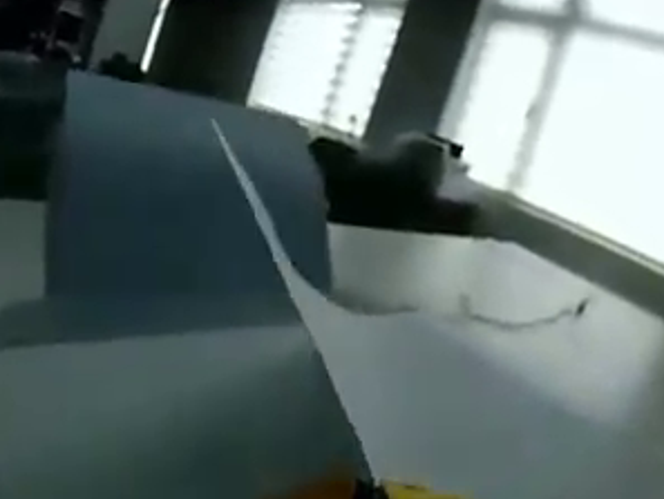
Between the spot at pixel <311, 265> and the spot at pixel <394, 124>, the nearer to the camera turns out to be the spot at pixel <311, 265>.
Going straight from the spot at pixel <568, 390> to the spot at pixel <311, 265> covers 555 mm.
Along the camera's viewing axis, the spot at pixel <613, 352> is 946 mm out.
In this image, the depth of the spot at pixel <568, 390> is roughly 684 mm.
